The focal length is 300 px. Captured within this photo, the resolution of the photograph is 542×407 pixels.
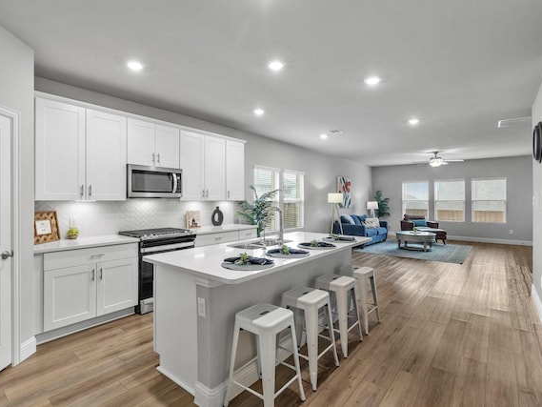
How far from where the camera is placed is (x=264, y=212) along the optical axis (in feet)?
17.9

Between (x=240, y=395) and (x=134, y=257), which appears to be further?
(x=134, y=257)

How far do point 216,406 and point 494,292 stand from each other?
447 centimetres

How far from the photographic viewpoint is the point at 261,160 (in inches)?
242

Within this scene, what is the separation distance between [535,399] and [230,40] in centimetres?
351

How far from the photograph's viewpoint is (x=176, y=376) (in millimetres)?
2263

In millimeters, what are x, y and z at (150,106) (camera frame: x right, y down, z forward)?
(-1701, -1363, 4207)

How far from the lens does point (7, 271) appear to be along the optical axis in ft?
7.86

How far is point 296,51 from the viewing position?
2765mm

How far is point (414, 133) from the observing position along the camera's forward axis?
6030 millimetres

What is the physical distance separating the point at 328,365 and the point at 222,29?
2.86 meters

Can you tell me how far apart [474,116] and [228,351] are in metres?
5.09

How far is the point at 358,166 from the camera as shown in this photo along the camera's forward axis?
10622 millimetres

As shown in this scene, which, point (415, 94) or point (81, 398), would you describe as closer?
point (81, 398)

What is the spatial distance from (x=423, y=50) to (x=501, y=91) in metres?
1.80

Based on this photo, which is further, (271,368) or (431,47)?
(431,47)

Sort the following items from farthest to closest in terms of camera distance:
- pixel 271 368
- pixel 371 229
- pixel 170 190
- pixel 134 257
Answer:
pixel 371 229, pixel 170 190, pixel 134 257, pixel 271 368

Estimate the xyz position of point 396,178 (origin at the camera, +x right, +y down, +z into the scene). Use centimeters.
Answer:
(468, -93, 1139)

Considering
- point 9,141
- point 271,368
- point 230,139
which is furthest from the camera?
point 230,139

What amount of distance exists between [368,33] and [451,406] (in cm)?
279

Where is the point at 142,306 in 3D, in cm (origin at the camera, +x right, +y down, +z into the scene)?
(-152, 121, 354)

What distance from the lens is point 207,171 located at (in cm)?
465

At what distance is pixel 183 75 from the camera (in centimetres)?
324
